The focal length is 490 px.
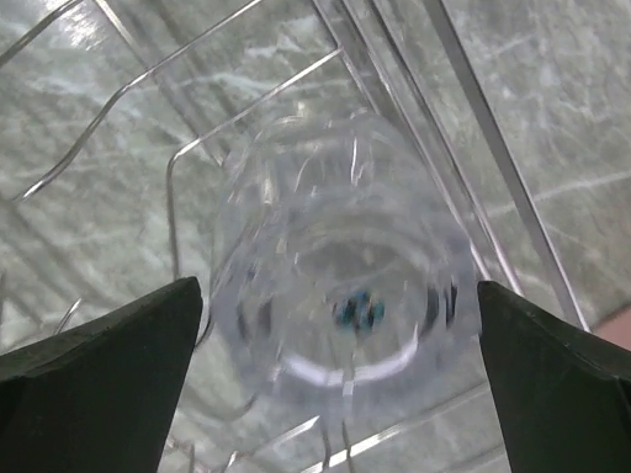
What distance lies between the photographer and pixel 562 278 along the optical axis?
0.827 ft

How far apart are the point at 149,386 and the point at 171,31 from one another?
0.143 meters

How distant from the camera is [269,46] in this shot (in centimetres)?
20.0

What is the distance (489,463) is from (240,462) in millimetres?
160

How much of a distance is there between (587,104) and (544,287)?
98 mm

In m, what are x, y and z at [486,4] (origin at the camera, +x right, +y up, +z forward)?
(0.071, 0.097, 0.195)

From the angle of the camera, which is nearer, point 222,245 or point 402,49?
point 402,49

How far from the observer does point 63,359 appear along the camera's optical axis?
8.9cm

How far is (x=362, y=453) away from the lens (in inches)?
11.86

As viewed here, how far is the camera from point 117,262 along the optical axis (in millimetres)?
241

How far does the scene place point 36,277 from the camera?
243 mm

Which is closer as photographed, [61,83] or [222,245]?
[61,83]

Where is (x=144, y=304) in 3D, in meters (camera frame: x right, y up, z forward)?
(-0.041, -0.017, 0.121)

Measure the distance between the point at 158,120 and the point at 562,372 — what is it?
18.5cm

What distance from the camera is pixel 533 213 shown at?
0.235 meters

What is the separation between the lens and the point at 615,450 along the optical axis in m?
0.067

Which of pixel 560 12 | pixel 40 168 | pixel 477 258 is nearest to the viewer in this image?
pixel 560 12

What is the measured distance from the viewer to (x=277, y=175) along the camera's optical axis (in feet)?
0.724

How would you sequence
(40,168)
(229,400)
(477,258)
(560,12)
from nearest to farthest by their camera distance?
(560,12) < (40,168) < (477,258) < (229,400)

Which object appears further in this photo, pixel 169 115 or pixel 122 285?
pixel 122 285

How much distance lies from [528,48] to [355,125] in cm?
8.2

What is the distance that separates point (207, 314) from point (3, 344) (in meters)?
0.105

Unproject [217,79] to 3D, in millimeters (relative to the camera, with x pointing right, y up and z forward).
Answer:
(-41, 66, 206)
